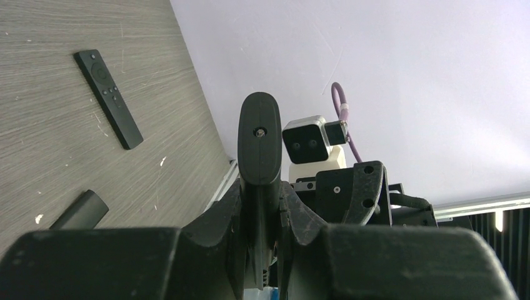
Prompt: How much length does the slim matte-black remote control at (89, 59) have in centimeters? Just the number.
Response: 14.9

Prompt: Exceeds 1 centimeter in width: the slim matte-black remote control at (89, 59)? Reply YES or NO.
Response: YES.

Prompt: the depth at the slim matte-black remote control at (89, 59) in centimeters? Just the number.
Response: 37.3

